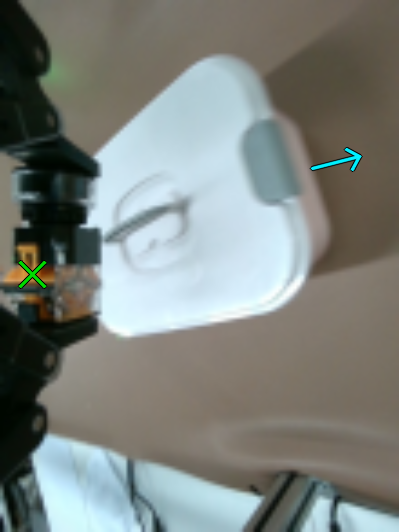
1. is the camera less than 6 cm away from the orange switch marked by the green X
no
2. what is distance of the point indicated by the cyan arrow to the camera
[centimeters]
Close to 34.8 cm.
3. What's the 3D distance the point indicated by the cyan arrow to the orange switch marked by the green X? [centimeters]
Roughly 35.2 cm in a straight line.
